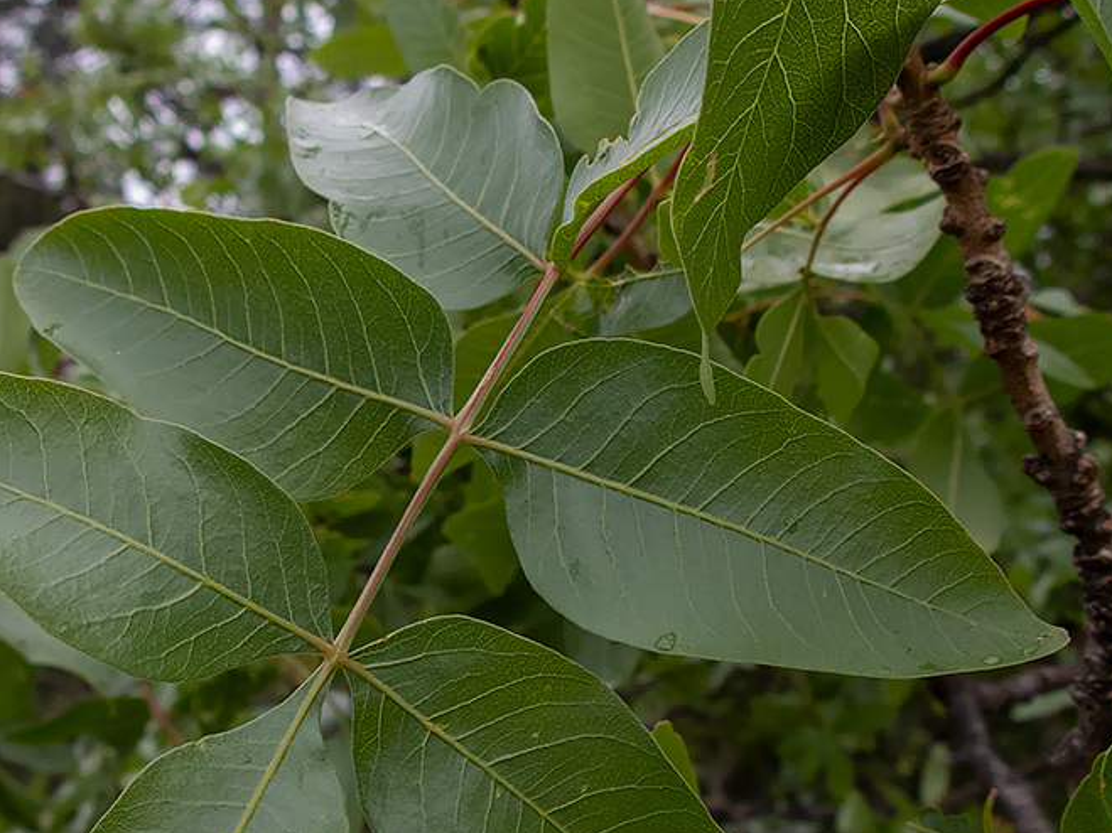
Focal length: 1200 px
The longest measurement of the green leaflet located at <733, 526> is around 67 millimeters.
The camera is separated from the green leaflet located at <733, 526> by 132 millimeters.
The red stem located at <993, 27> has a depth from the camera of 150 millimeters.
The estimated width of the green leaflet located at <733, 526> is 29 millimeters.
